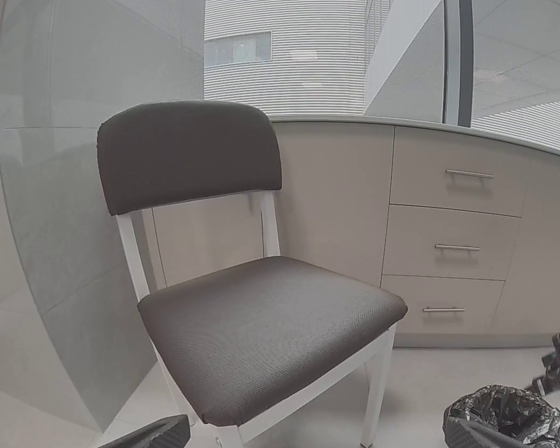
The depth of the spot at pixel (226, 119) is 23.2 inches.
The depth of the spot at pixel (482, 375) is 28.2 inches.
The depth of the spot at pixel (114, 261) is 30.1 inches.
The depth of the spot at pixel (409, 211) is 30.1 inches.
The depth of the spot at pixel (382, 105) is 47.0 inches.
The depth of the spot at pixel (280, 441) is 22.5 inches.
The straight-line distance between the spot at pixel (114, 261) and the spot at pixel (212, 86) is 38.2 inches.
